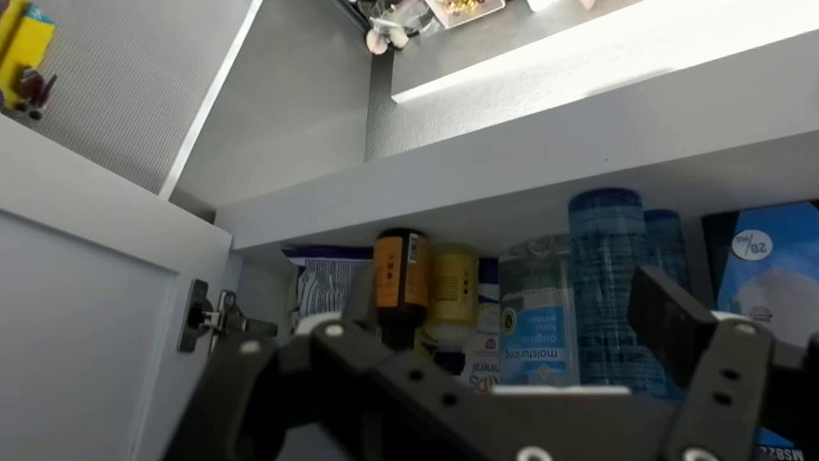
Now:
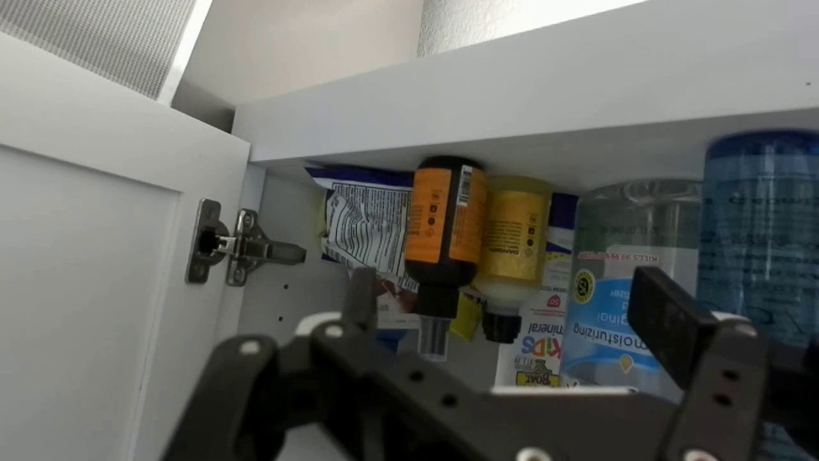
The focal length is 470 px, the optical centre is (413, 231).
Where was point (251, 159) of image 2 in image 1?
[232, 247]
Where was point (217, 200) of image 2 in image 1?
[205, 280]
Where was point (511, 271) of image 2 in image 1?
[453, 314]
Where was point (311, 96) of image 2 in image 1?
[286, 193]
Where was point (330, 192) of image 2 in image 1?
[302, 269]
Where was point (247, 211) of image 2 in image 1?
[227, 292]
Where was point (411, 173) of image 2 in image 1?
[370, 247]
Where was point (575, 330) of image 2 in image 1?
[506, 355]
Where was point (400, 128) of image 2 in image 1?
[361, 209]
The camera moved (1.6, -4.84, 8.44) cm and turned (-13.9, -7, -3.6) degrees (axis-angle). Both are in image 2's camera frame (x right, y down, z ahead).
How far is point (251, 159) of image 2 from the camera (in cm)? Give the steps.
Same point in image 1: (232, 247)
Lens distortion: small
Without the rotation = (232, 247) rotated by (13.9, 7, 3.6) degrees = (295, 123)
Shift in x = 295 - 251 = 44 px
Pixels from centre = 295 - 413 = -118 px
Depth = (focal length * move right - pixels from centre * move ahead) / shift = (470 * 1.6 - (-118) * 8.44) / 44 = (752 - (-995.92)) / 44 = 1747.92 / 44 = 39.7 cm
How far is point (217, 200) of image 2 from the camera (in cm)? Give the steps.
Same point in image 1: (205, 280)
Lens distortion: small
Without the rotation = (205, 280) rotated by (13.9, 7, 3.6) degrees = (270, 155)
Shift in x = 270 - 217 = 53 px
Pixels from centre = 270 - 413 = -143 px
Depth = (focal length * move right - pixels from centre * move ahead) / shift = (470 * 1.6 - (-143) * 8.44) / 53 = (752 - (-1206.92)) / 53 = 1958.92 / 53 = 37.0 cm
